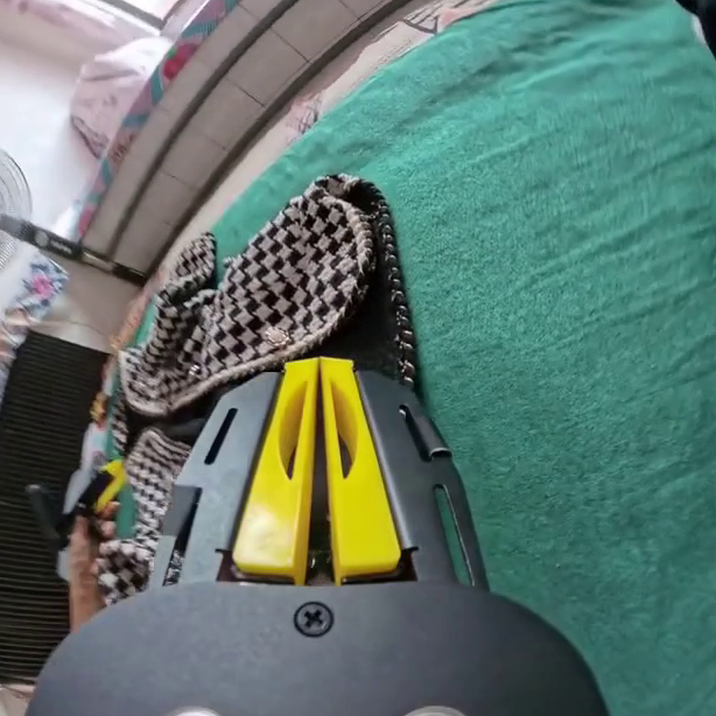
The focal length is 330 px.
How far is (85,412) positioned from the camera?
190.4 cm

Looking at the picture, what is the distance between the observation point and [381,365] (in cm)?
48.4

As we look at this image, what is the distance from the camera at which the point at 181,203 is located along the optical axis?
2282 millimetres

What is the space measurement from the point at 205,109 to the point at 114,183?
97.0 cm

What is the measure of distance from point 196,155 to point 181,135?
200mm

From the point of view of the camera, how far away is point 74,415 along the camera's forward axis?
1.823 m

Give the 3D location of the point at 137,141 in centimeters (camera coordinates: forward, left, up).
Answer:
(170.5, 153.9, 159.8)

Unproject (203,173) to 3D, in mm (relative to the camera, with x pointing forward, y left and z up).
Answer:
(2115, 1158, 1451)

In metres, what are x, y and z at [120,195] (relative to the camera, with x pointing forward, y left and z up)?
(2.016, 1.886, 1.363)

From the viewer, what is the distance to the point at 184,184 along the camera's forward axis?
2.146 m

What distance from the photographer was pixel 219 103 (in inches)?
66.10

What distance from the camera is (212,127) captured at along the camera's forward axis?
71.56 inches

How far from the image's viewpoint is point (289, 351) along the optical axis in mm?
596

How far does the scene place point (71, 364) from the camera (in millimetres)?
1920

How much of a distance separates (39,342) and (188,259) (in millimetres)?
2034

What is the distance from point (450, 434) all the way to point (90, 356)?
2.823 metres
